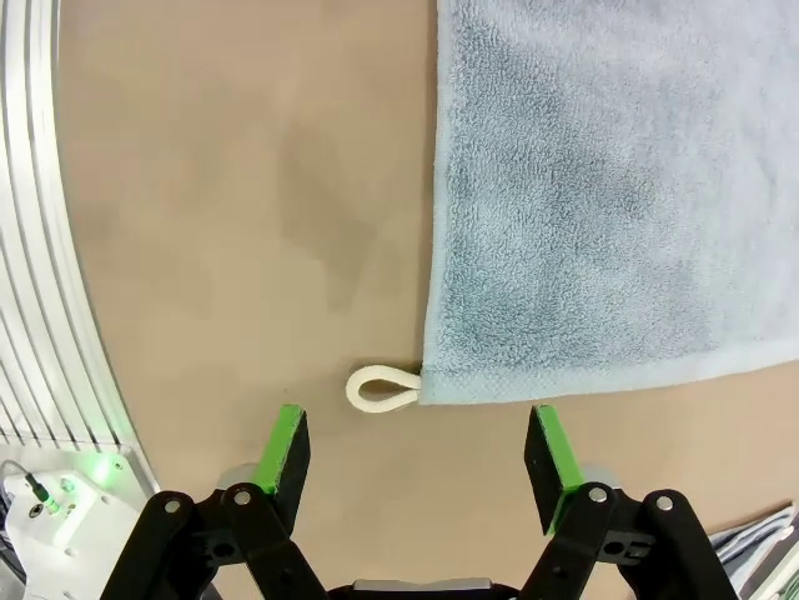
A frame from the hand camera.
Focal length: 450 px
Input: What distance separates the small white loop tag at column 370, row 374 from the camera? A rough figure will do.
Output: 7 inches
